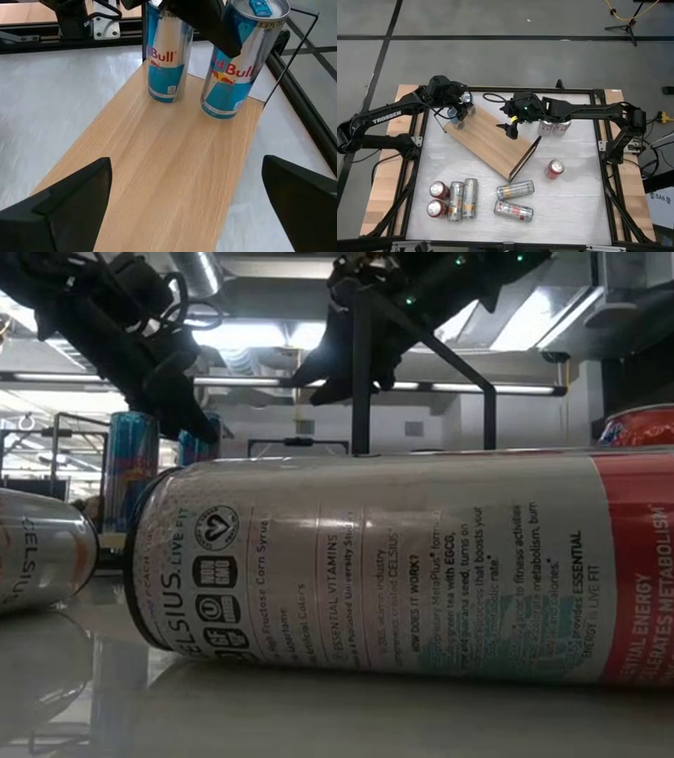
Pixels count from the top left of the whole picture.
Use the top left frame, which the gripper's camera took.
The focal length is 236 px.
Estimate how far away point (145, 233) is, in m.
0.23
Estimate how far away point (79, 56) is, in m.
0.46
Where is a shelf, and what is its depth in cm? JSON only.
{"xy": [165, 175], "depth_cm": 27.1}
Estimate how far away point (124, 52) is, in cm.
47.5
